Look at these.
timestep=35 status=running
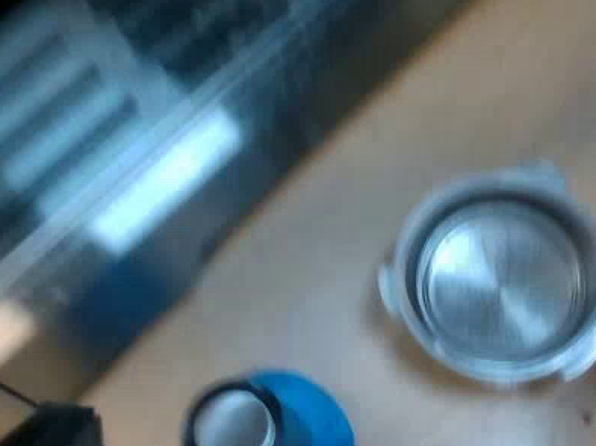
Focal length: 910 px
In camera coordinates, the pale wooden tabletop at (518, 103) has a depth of 314 mm.
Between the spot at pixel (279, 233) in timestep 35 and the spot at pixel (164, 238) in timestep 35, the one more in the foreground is the spot at pixel (164, 238) in timestep 35.
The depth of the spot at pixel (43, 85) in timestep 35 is 270 mm.
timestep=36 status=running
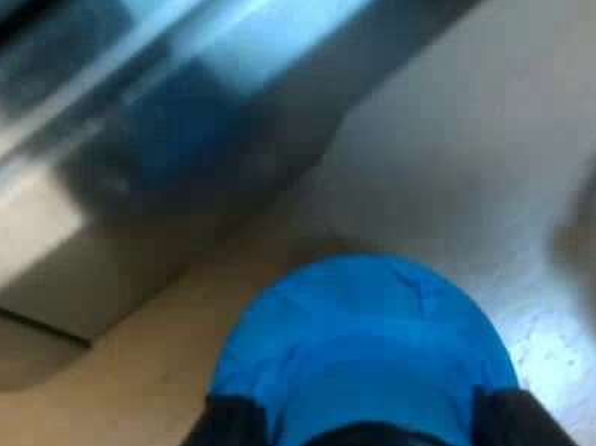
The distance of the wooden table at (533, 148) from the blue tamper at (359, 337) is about 78 mm.
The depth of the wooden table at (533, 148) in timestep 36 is 183 mm.
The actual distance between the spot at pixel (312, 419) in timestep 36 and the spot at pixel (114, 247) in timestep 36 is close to 64 mm.
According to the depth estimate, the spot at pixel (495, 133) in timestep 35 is 310 mm from the camera.
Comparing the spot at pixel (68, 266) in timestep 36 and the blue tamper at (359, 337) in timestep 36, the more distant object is the spot at pixel (68, 266) in timestep 36.
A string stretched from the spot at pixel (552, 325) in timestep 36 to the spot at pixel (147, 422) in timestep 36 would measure 84 mm.
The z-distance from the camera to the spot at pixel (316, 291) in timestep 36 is 137 mm.
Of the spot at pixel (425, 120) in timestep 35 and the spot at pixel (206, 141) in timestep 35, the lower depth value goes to the spot at pixel (206, 141) in timestep 35.
